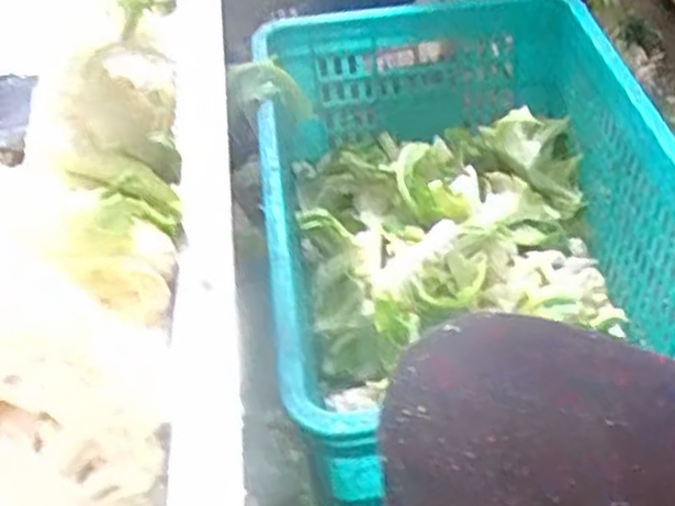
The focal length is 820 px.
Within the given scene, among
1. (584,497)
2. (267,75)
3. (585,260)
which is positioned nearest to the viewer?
(584,497)

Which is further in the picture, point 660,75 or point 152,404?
point 660,75

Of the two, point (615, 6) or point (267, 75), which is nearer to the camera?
point (267, 75)

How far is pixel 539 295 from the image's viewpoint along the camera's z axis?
80.7cm

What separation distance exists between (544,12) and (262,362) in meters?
0.49

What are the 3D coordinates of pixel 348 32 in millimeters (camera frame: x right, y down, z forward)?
(13, -241, 892)

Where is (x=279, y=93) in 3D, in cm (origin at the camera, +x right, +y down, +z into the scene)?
(-5.4, -15.2, 78.4)

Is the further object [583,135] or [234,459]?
[583,135]

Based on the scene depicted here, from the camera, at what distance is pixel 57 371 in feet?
1.18

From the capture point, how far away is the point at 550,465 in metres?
0.34

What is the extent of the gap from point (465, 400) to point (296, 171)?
0.67 m

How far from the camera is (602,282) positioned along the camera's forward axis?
85.3cm

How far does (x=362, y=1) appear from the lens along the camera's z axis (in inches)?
44.56

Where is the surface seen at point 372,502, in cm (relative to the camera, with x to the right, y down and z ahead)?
(2.6, 17.7, 58.5)

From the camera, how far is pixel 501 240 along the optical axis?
83.8 centimetres

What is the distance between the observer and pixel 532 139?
90.3cm

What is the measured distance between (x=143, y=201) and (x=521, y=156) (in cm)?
53.2

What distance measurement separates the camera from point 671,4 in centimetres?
131.0

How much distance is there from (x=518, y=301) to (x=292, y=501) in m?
0.29

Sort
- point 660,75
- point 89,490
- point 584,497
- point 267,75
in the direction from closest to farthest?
point 584,497
point 89,490
point 267,75
point 660,75

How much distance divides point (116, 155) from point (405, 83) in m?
0.57

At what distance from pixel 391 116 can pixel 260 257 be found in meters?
0.23

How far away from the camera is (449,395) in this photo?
350mm
